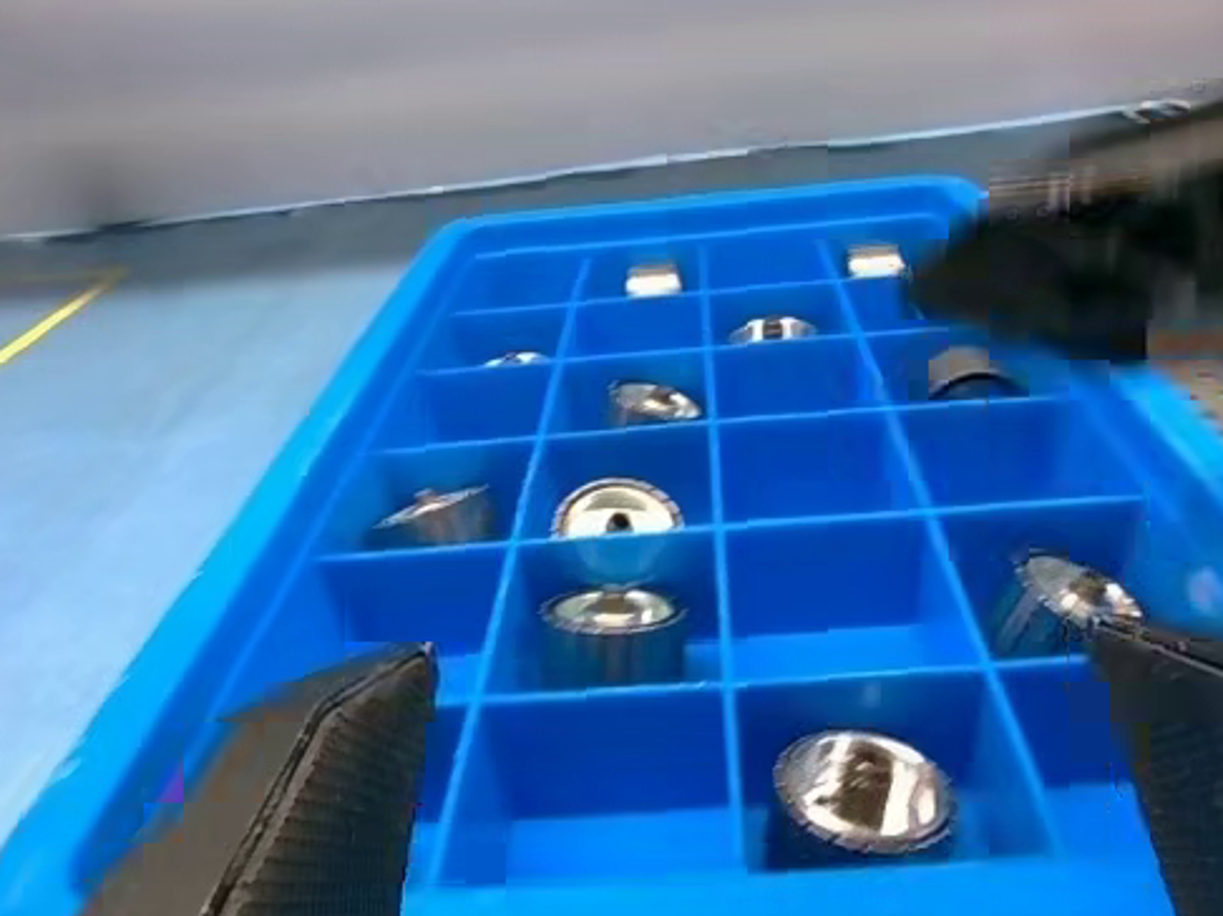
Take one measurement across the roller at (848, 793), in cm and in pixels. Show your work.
Real span ~ 3.4 cm
Edges: (776, 793), (952, 793)
Span in the image = 952 - 776 = 176 px
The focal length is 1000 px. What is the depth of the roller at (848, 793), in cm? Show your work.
Depth = focal length * real span / span in the image = 1000 * 3.4 / 176 = 19.3 cm
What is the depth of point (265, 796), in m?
0.069
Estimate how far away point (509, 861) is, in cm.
21.2
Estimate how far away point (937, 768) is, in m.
0.195
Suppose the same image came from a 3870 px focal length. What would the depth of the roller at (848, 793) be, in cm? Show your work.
Depth = focal length * real span / span in the image = 3870 * 3.4 / 176 = 74.8 cm
